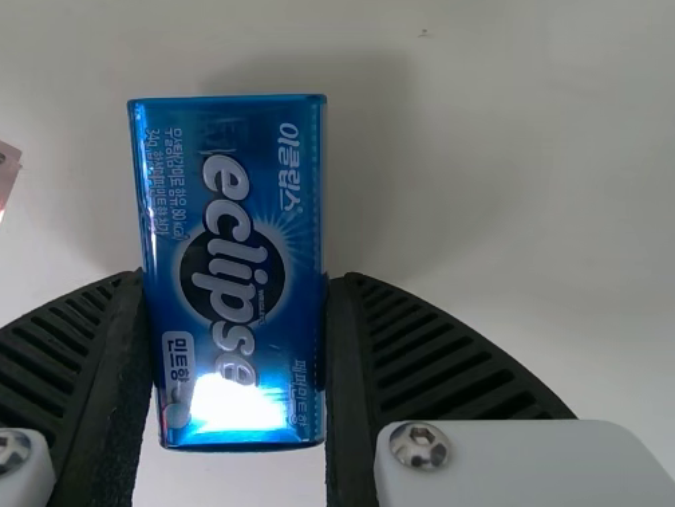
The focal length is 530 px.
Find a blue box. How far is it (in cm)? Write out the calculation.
Position in the image: (228, 166)
Opposite edges: (226, 97), (237, 448)
Size in the image = √((237 - 226)² + (448 - 97)²) = 351 px
Actual size ≈ 7.1 cm
Distance from the camera = focal length · actual size / size in the image = 530 · 7.1 / 351 = 10.7 cm
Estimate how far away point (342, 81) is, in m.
0.125
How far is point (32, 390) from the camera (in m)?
0.079
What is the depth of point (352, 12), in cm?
12.1
